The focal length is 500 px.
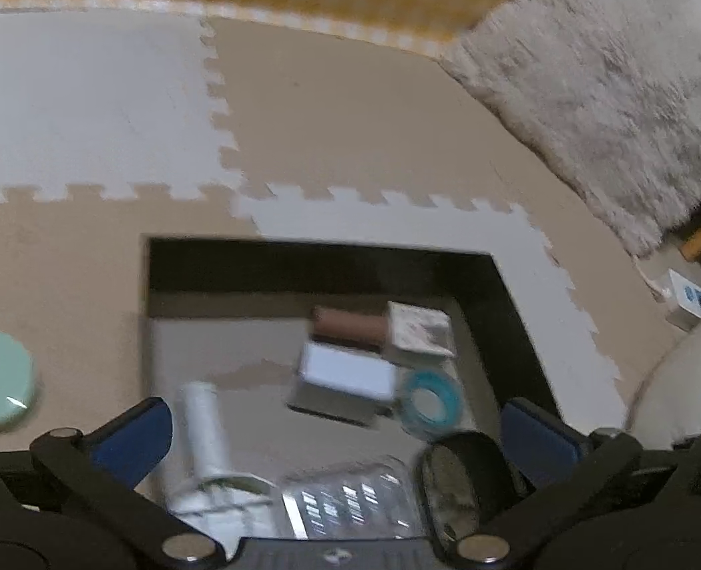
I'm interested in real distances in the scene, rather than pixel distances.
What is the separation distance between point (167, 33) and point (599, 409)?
0.530 metres

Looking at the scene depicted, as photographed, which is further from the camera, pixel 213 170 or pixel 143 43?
pixel 143 43

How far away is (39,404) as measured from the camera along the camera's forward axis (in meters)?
0.208

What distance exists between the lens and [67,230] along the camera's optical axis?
27.2cm

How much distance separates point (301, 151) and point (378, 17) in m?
0.287

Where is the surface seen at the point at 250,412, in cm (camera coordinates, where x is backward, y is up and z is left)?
(-24.8, -6.6, 5.2)

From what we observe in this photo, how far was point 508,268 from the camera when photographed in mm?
404

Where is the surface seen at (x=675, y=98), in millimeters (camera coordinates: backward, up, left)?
(-430, 202, -355)

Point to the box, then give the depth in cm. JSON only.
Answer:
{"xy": [318, 260], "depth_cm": 25.7}

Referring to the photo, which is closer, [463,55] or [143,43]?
[143,43]

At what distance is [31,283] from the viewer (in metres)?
0.242

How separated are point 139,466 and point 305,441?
143 mm

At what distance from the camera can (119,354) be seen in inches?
9.52

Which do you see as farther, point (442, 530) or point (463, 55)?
point (463, 55)

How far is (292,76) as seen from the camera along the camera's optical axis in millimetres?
463

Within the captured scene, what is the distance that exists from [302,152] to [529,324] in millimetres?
227

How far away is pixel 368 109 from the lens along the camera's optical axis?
475 mm

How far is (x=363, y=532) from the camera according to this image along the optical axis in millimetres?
217
